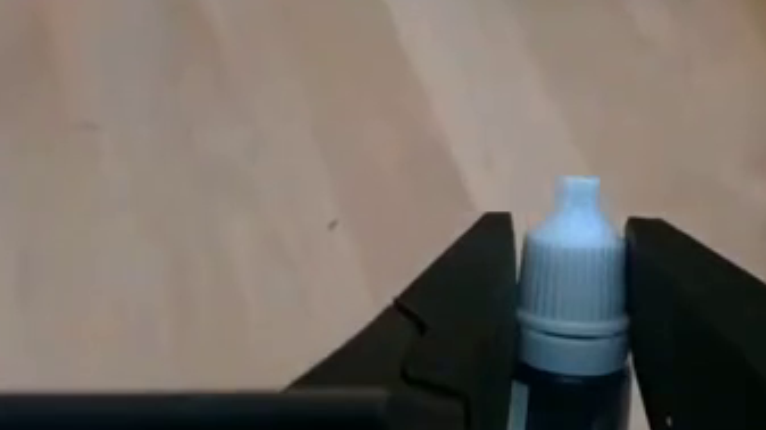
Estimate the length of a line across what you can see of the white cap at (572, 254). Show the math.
Physical span ~ 2.7 cm
Endpoints: (572, 178), (572, 374)
Apparent span = 374 - 178 = 196 px
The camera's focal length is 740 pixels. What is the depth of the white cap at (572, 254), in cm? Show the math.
Distance from the camera = focal length * physical span / apparent span = 740 * 2.7 / 196 = 10.2 cm
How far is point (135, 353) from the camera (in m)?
0.259
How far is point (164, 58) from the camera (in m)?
0.311
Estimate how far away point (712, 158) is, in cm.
29.0
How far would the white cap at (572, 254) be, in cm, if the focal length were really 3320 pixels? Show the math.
Distance from the camera = focal length * physical span / apparent span = 3320 * 2.7 / 196 = 45.7 cm
